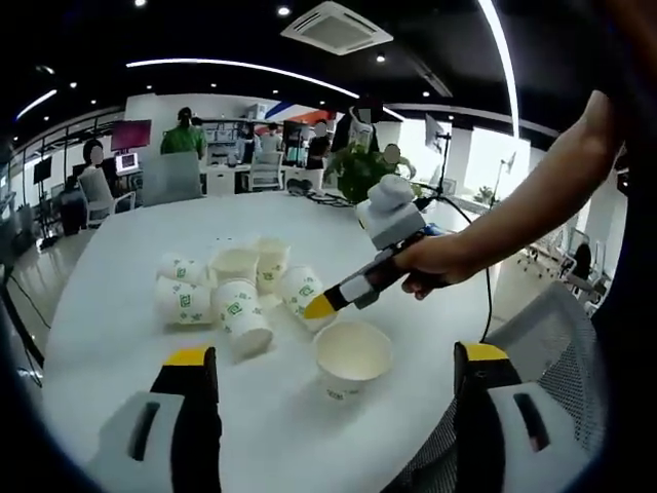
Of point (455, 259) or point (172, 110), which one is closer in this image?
point (455, 259)

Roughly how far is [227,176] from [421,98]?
15.708ft

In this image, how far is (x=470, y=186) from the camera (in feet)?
15.240

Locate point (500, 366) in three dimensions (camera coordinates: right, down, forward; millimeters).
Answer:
(76, 55, 65)

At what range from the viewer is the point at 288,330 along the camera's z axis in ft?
0.969

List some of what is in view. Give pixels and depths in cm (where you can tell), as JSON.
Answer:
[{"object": "potted plant", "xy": [364, 164], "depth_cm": 76.2}, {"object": "round white table", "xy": [123, 257]}, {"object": "grey mesh chair", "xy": [559, 334]}]

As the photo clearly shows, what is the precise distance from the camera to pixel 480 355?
80mm

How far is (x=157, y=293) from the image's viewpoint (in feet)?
0.704

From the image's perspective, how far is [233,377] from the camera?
0.202 meters

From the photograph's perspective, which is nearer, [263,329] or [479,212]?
[263,329]

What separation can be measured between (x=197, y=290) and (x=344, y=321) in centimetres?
20.5

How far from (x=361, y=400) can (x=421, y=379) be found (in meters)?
0.087

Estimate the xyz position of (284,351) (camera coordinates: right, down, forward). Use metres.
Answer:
(-0.065, 0.140, 0.257)

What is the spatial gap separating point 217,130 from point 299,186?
4492 millimetres

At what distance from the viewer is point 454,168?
4925 millimetres

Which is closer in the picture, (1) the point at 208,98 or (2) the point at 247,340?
(2) the point at 247,340

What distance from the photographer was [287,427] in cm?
15.9

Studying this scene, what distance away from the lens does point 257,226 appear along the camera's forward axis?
659 mm
